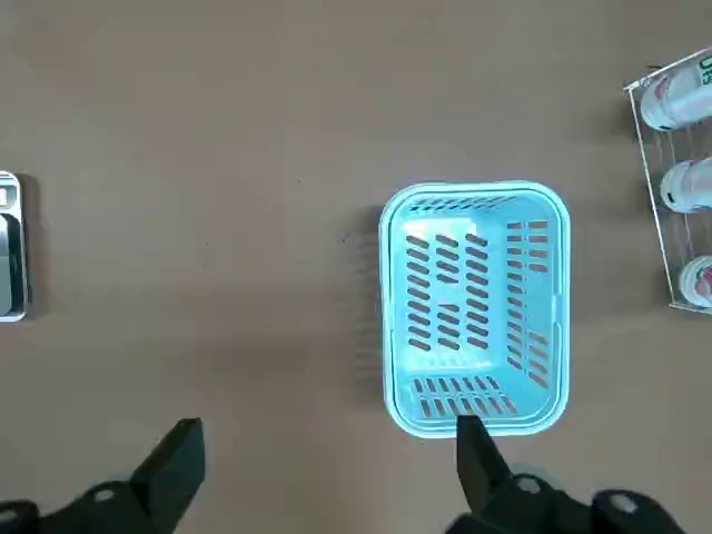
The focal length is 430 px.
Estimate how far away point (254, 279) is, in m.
0.601
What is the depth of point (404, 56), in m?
0.576
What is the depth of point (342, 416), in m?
0.617
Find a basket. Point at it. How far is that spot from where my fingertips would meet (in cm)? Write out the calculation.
Where the fingertips would meet: at (333, 419), depth ≈ 15.6 cm
Basket: at (389, 310), depth ≈ 46.2 cm
Ahead = object depth − fingertip depth = 46.2 − 15.6 = 30.6 cm
Right of the fingertips ≈ 4.3 cm
Down from the fingertips ≈ -1.0 cm
Distance = √(ahead² + right² + down²) = √(30.6² + 4.3² + (-1.0)²) = 30.9 cm
